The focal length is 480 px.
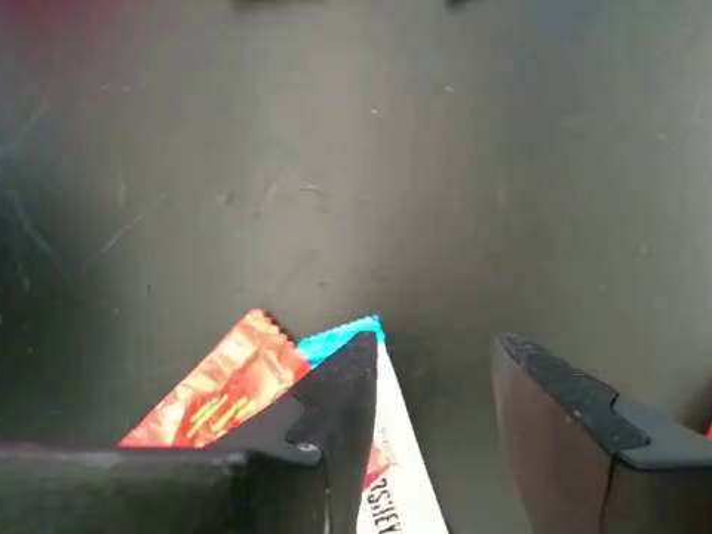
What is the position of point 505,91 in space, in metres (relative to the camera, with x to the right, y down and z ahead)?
(0.060, -0.070, 0.189)

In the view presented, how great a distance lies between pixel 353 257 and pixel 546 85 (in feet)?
0.34

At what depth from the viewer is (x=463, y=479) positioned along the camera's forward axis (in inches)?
6.83

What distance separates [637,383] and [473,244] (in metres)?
0.08

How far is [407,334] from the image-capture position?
180mm

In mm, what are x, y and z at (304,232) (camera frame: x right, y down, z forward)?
(-19, -13, 186)

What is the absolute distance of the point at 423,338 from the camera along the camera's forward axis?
0.18m

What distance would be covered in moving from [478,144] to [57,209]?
0.17 m

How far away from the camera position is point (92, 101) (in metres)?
0.20

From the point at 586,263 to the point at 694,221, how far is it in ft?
0.15

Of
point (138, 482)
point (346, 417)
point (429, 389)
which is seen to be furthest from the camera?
point (429, 389)

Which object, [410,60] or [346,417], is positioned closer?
[346,417]

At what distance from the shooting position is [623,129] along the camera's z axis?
186 mm

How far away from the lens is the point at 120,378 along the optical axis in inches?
7.19

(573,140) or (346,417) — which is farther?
(573,140)

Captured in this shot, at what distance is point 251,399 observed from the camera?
0.17 metres

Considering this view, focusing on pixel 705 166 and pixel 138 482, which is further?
pixel 705 166

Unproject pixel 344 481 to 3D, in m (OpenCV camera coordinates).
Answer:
(-0.002, 0.032, 0.071)

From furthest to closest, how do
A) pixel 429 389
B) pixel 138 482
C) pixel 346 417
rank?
pixel 429 389 → pixel 346 417 → pixel 138 482

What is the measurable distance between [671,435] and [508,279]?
12.4 cm

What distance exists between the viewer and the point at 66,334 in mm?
186

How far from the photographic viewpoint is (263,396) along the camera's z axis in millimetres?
173

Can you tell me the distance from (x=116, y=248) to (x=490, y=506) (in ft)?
0.56
